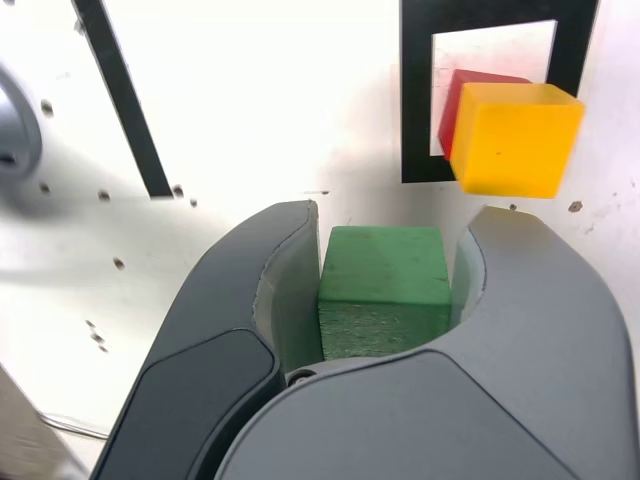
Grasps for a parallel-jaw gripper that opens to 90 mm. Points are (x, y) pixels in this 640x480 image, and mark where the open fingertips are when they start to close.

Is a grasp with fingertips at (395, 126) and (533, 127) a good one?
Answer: No

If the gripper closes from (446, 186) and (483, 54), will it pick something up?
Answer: Yes

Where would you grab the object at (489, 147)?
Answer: [[460, 193], [540, 48]]

